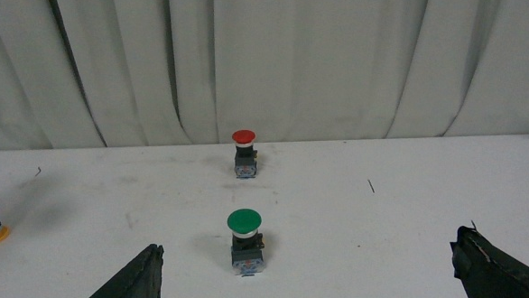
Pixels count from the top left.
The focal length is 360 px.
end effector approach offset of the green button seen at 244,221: 0.233 m
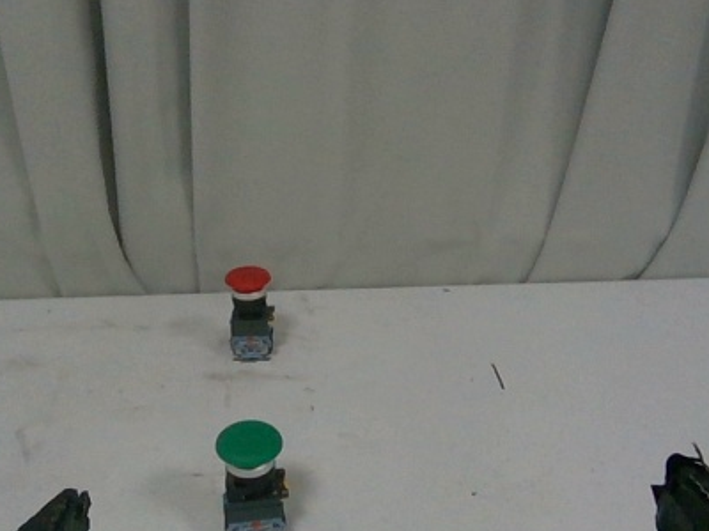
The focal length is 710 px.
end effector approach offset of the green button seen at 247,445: 0.233 m
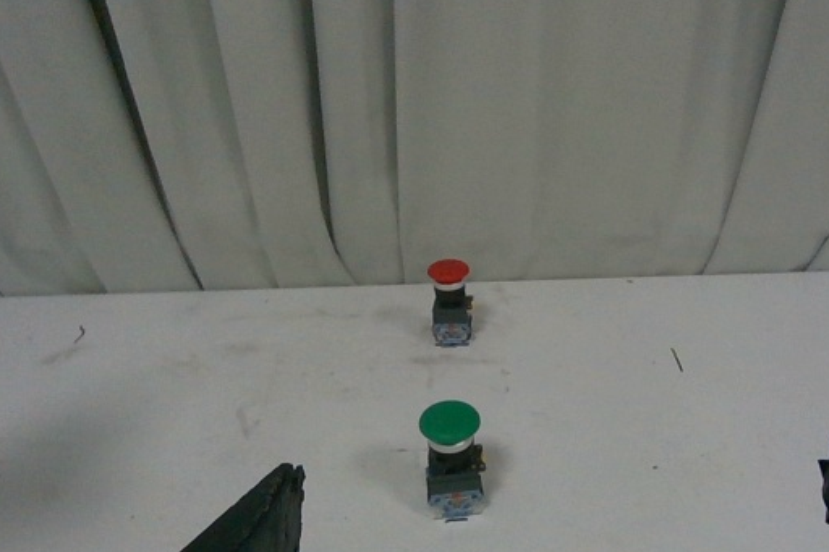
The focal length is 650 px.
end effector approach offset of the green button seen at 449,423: 0.233 m
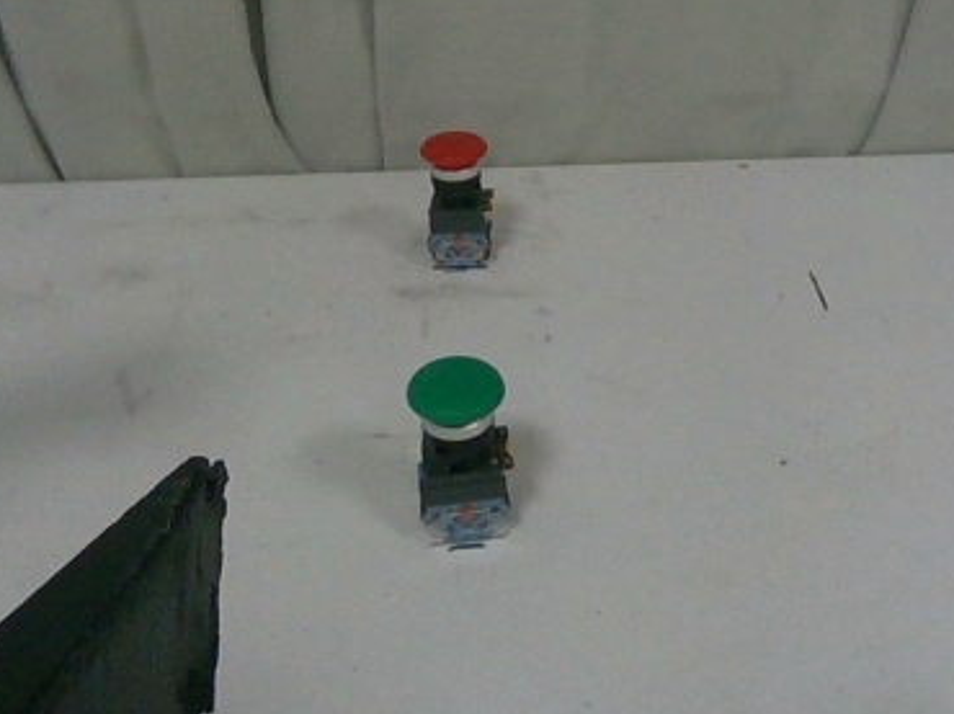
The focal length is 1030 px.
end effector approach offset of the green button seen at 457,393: 0.233 m
